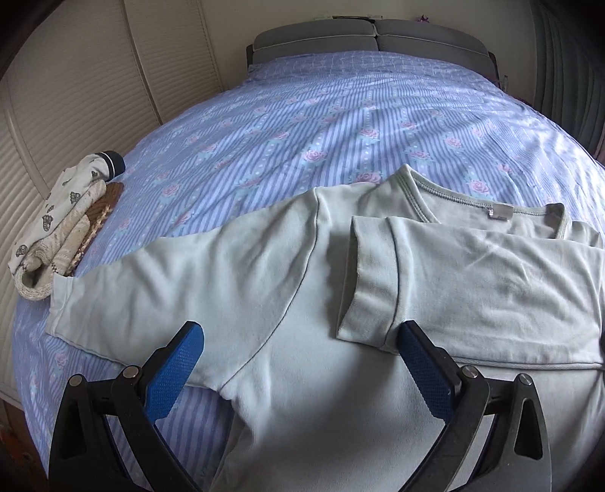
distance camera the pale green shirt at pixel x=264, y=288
13.4 cm
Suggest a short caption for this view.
Folding a pale top on a bed
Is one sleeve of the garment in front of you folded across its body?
Yes, one is.
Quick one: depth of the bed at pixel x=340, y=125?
23.6 cm
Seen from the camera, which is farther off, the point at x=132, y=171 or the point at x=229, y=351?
The point at x=132, y=171
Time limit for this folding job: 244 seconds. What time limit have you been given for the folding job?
244 seconds
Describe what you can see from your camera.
A pale long-sleeved top lies on a bed with a blue striped, floral cover, with one sleeve spread out to the left and the other folded across the front. A small pile of folded fabric sits at the left edge of the bed, and a grey headboard is at the far end. Two black gripper jaws with blue pads are in the foreground.
